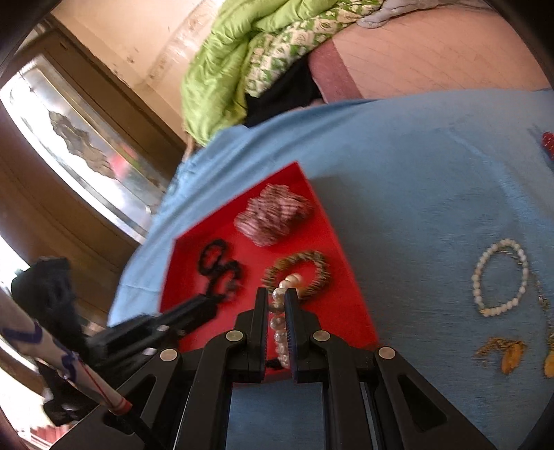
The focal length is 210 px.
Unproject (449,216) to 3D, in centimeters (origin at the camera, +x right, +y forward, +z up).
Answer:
(15.4, 13.8, 2.0)

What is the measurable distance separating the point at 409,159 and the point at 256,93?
1.576ft

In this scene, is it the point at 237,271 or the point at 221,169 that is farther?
the point at 221,169

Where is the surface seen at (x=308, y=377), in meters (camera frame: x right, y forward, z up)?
(0.013, 0.066, -0.051)

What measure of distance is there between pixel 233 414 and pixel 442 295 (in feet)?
0.648

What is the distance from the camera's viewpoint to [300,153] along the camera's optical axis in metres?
0.346

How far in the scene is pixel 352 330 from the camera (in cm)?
13.9

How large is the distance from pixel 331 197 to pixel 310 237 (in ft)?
0.201

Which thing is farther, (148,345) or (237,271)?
(237,271)

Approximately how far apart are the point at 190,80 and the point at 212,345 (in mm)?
761

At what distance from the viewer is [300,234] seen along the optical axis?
22.8cm

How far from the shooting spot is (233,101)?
1.769 ft

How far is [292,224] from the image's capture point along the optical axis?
236 millimetres

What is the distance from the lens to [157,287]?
1.137 feet

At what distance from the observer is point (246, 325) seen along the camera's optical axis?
0.090 metres

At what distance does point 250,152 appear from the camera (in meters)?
0.442
